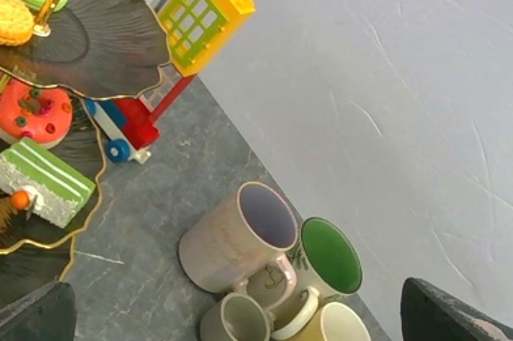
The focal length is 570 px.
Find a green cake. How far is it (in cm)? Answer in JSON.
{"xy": [45, 182], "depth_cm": 40.2}
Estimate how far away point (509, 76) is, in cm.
70.9
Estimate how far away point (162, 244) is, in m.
0.657
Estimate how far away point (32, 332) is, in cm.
11.9
